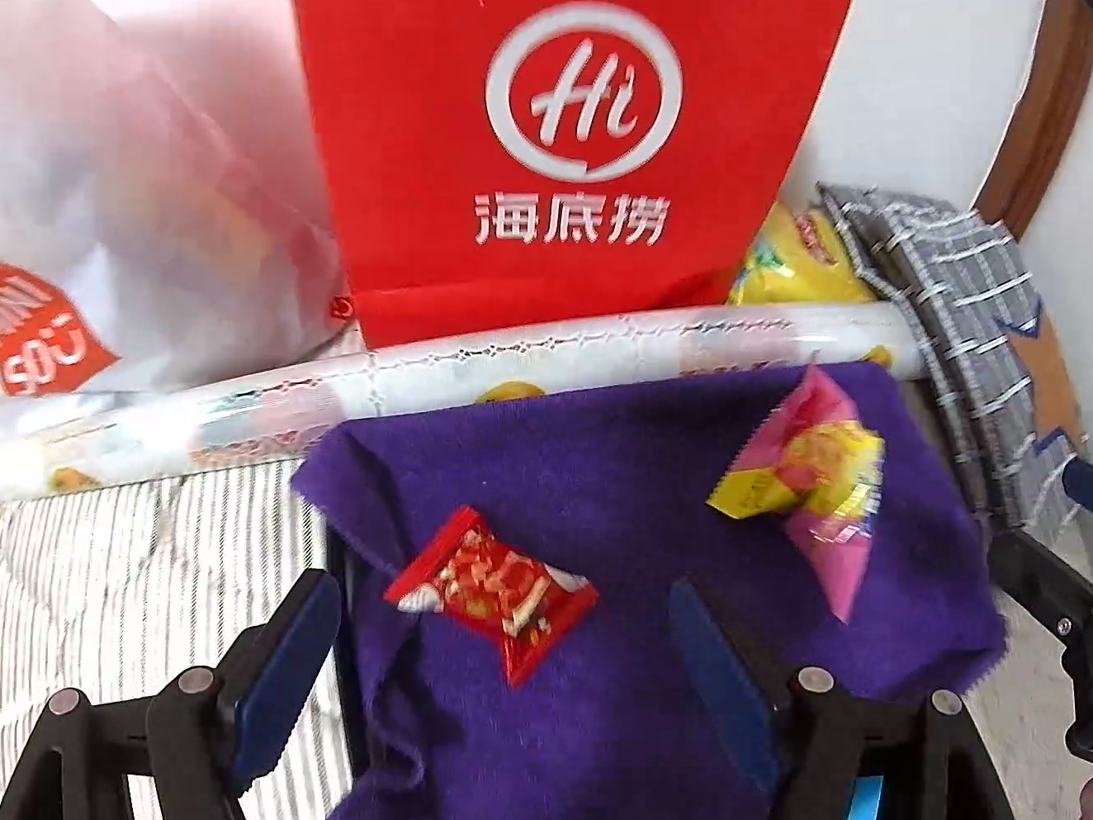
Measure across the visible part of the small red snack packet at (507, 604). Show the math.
Physical size ≈ 6.7 cm
Endpoints: (425, 548), (558, 639)
Size in the image = √((558 - 425)² + (639 - 548)²) = 161 px
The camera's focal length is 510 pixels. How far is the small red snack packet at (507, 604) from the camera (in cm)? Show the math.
Depth = focal length × physical size / size in the image = 510 × 6.7 / 161 = 21.2 cm
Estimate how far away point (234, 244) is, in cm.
20.6
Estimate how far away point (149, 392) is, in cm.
21.2
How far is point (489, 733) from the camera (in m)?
0.18
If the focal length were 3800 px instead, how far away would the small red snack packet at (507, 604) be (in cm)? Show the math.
Depth = focal length × physical size / size in the image = 3800 × 6.7 / 161 = 158.1 cm
